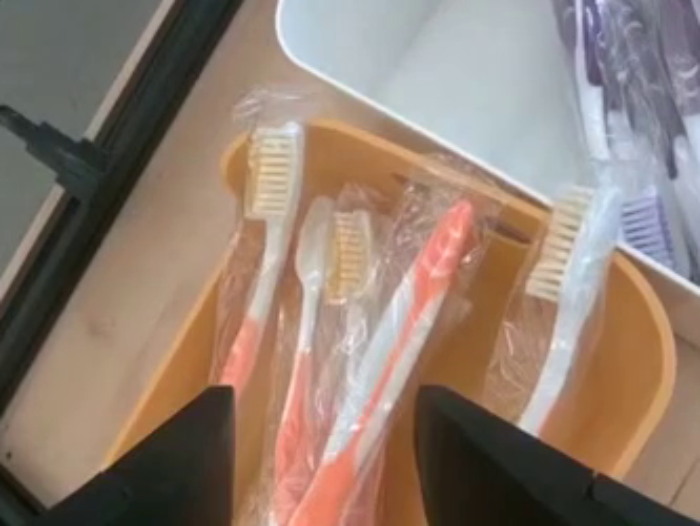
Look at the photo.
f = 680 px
Q: How far ahead along the tool axis is the orange bin near <640, 341> from the TCP?
A. 0.028 m B. 0.015 m C. 0.053 m
A: C
Q: Is the orange bin near <640, 341> located at the right of the gripper, in this picture?
A. No B. Yes
A: B
